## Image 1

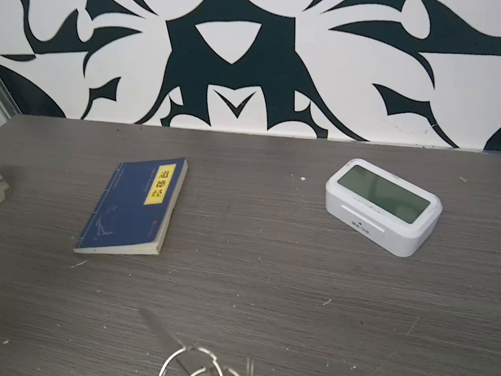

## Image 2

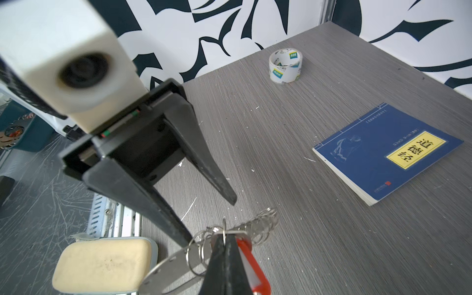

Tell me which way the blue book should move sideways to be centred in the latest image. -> left
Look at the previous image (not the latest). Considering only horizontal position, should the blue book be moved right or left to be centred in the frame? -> right
